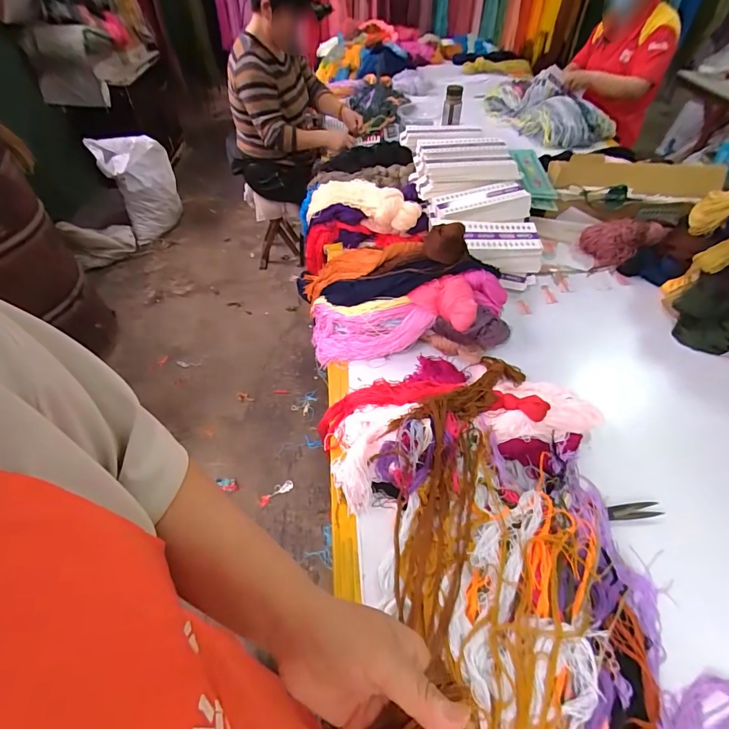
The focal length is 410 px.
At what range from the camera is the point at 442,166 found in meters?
1.185

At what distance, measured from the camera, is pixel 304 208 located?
1373 millimetres

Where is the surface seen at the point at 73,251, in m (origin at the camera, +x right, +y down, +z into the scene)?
(-1.545, -0.603, 2.159)

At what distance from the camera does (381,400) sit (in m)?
0.772

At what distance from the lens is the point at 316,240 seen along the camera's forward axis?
1237mm

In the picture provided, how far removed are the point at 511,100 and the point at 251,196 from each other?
1523mm

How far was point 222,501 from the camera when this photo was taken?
337 millimetres

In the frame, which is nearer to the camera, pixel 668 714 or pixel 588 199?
pixel 668 714

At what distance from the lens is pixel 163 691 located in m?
0.195

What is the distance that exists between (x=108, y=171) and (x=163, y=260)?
1.674ft

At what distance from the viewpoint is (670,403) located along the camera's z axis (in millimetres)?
854

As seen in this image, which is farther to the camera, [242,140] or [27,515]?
[242,140]

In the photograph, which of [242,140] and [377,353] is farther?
[242,140]

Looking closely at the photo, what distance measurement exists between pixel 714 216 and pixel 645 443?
65.3cm

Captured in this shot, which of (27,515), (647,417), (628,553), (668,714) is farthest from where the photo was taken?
(647,417)

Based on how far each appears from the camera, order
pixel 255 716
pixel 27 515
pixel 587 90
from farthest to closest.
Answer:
pixel 587 90 > pixel 255 716 > pixel 27 515

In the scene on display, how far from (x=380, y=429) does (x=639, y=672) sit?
0.471 m

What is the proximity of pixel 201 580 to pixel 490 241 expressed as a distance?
98.9cm

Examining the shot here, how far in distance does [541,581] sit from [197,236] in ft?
7.940

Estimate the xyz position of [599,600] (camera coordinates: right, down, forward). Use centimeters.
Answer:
(32.5, 32.6, 56.1)

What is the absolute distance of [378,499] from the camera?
689 millimetres

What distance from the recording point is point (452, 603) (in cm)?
55.5

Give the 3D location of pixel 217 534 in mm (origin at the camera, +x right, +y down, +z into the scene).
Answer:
(-115, 133, 316)
